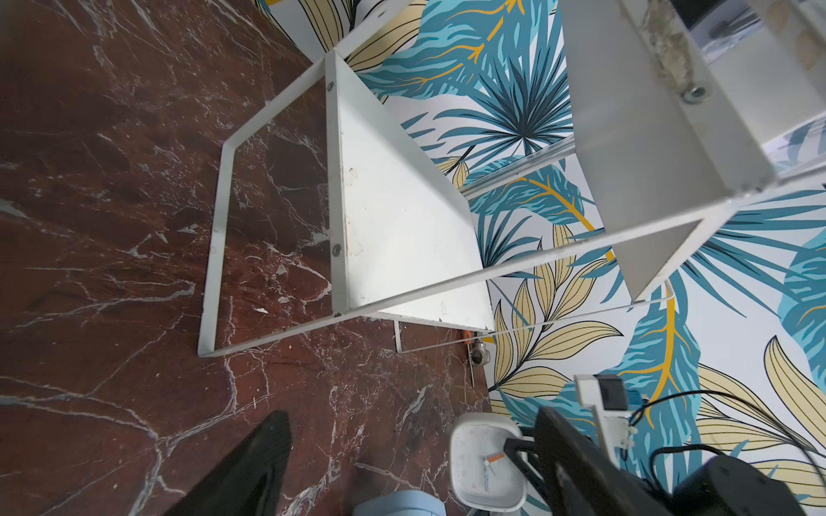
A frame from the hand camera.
**I need to point straight at the white clock at (488, 484). How much left/right, how much up/down? I need it in mm.**
97 mm right; 319 mm down

**What is the forward (approach-axis) distance from the jaw tips to the white clock at (488, 484)? I need it in mm.**
142 mm

